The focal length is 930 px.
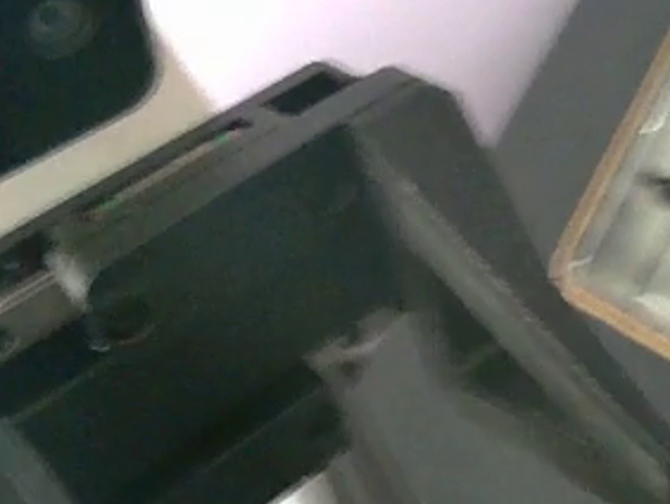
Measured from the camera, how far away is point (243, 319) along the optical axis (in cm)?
16.6

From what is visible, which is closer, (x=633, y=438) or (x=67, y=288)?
(x=633, y=438)

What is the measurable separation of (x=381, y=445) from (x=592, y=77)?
0.29 meters

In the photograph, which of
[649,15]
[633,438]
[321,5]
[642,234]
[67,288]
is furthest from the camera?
[321,5]

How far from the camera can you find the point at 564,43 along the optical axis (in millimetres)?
644

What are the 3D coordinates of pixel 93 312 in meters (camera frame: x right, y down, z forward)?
(-0.036, 0.009, 0.149)

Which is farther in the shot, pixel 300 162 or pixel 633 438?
pixel 300 162

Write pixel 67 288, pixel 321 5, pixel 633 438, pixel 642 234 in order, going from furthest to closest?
pixel 321 5, pixel 642 234, pixel 67 288, pixel 633 438

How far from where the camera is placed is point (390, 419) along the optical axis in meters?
0.65

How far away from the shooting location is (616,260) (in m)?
0.45

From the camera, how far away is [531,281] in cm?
13.6

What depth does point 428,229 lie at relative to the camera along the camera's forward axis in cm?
15.0

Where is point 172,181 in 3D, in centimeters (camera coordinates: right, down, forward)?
(-2.7, -1.2, 16.1)

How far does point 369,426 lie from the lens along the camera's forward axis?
2.218 ft

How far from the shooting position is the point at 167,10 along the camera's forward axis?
0.67 meters

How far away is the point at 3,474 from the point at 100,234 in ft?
0.14

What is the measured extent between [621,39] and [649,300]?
8.16 inches

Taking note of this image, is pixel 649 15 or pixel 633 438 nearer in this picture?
pixel 633 438

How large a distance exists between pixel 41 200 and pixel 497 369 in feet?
0.31

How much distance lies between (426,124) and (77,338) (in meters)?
0.07

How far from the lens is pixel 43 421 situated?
15.5 cm

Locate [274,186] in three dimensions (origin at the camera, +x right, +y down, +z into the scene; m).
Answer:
(-0.009, -0.011, 0.156)

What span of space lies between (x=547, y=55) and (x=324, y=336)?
52.8 centimetres
